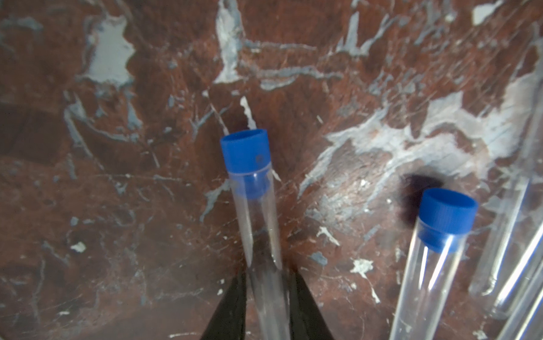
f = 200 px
[request] Depth to the surface at (45,107), please. Reply in plain English.
[reply] Approximately 7.0cm.
[request] What's the z-distance of the surface at (250,97) from the camera? Reply in plain English.
[reply] It's roughly 7.1cm from the lens.
[request] Estimate the true distance between the surface at (45,107) and the surface at (250,97). Reply in plain English.
[reply] They're about 7.2cm apart.
[request] Depth to the surface at (246,34), please. Reply in plain English.
[reply] Depth: 6.5cm.
[request] In this photo, does the surface at (243,79) lie less than 9.2cm from the point the shot was taken from?
[reply] yep
[request] How far apart, point to point, are the surface at (415,94) and the surface at (273,288)? Reply in plain English.
[reply] Close to 8.9cm.
